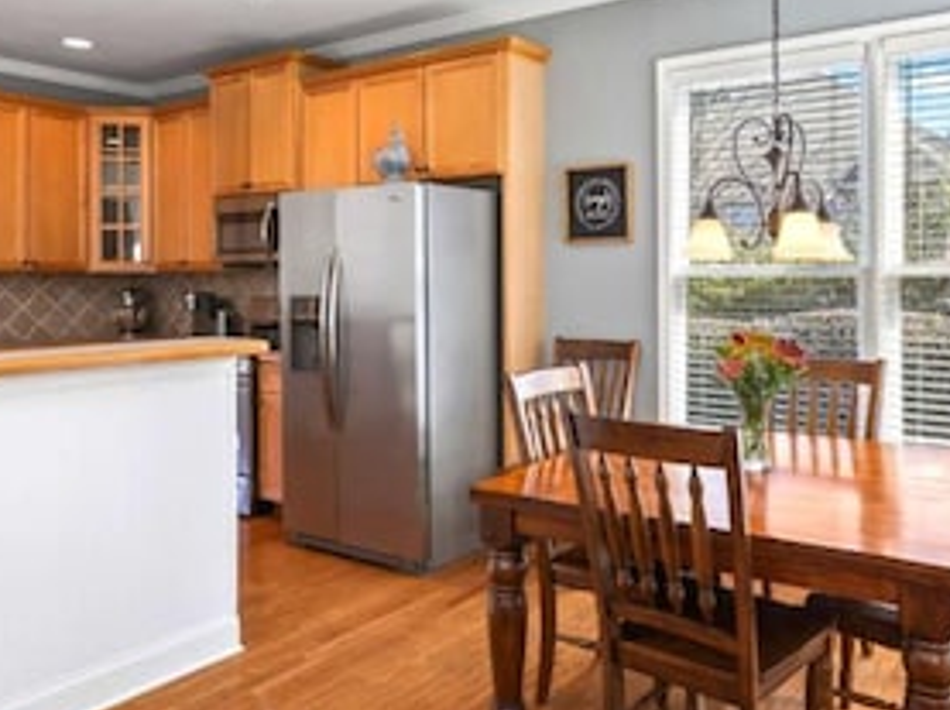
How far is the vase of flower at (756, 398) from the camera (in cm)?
245.3
